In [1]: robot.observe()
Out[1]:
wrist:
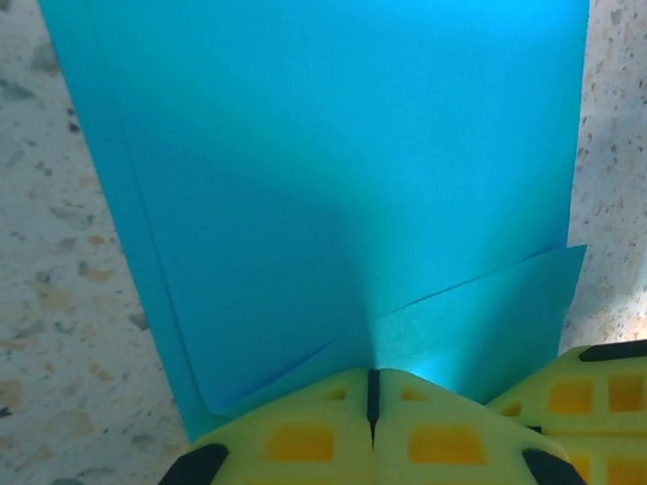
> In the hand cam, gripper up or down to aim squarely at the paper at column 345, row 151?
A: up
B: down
A
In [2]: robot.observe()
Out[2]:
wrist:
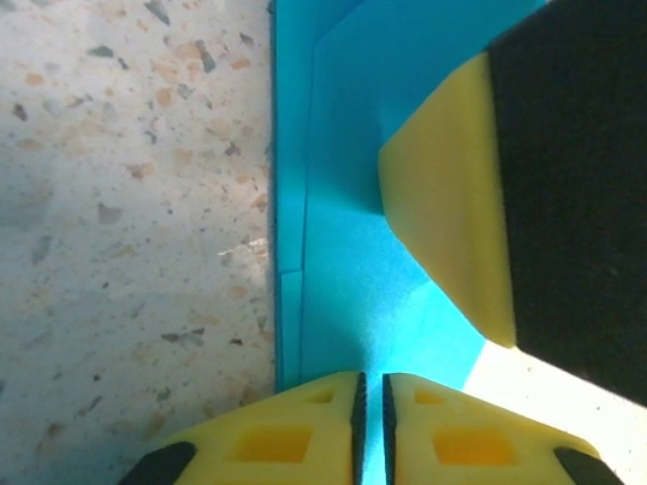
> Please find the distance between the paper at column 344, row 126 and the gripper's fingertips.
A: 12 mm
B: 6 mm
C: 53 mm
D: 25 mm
C
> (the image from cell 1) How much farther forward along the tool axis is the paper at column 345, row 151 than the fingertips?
6 mm
